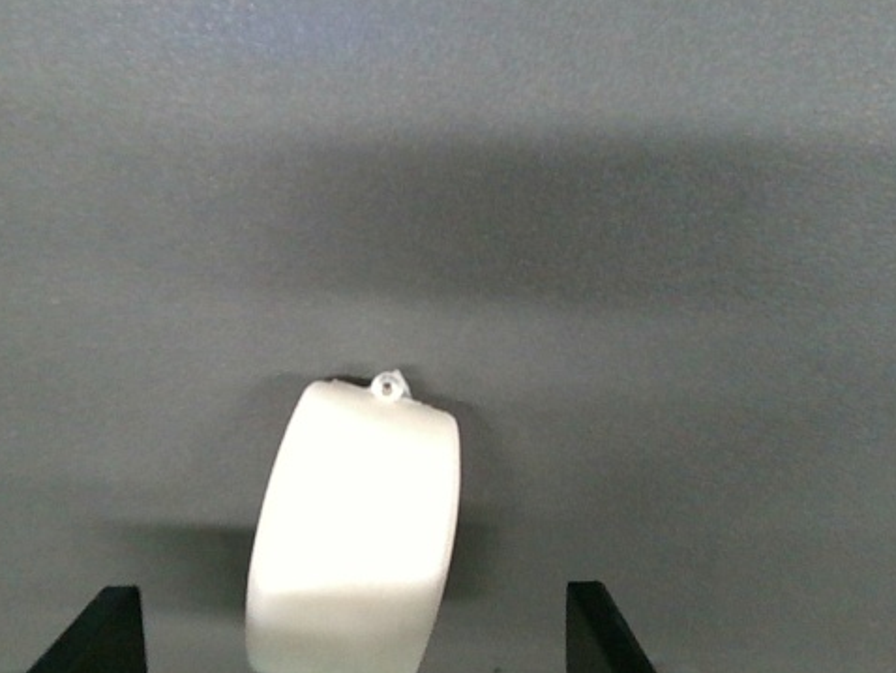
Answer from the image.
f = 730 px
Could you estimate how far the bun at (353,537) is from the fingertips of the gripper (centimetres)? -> 3.9 cm
